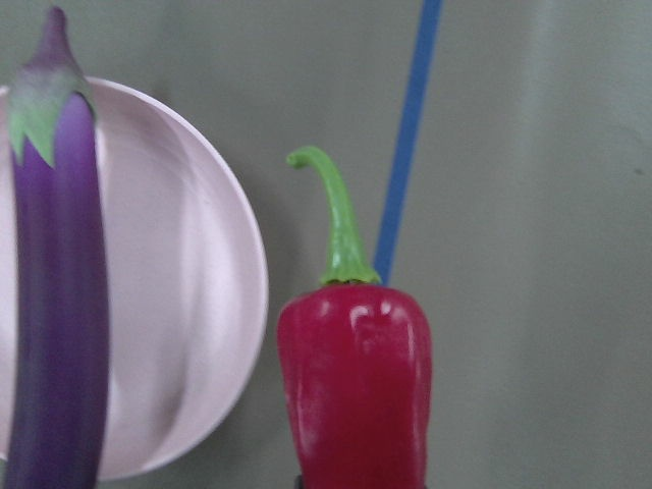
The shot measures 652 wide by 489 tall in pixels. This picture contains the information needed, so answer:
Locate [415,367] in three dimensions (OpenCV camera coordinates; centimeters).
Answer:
(2.4, 3.3, 12.7)

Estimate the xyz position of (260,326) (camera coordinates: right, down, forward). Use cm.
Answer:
(-3.2, 3.9, 23.1)

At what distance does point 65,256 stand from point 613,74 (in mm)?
274

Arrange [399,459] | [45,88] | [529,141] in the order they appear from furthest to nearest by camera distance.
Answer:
[529,141], [45,88], [399,459]

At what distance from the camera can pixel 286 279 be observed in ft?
0.827

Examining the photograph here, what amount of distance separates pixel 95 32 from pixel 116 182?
8.4 centimetres

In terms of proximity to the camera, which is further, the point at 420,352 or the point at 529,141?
the point at 529,141

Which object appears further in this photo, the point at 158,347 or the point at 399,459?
the point at 158,347

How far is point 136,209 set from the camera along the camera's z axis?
25.5 centimetres

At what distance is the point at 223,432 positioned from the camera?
0.260 m

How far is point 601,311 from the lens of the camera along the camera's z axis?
24.2cm

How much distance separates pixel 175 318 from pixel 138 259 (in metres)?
0.038

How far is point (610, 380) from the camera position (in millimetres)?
243

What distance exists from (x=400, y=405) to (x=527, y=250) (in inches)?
6.17

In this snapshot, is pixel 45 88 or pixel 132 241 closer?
pixel 45 88

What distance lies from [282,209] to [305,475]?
0.155 meters

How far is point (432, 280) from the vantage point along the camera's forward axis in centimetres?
24.7

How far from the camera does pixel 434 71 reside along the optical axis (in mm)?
243

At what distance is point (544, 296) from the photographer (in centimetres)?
24.4

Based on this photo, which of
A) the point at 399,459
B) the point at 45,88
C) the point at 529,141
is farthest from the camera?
the point at 529,141

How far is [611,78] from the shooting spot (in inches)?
9.31

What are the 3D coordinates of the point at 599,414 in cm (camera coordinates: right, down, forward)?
(14.1, 8.7, 24.4)

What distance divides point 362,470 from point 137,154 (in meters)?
0.205
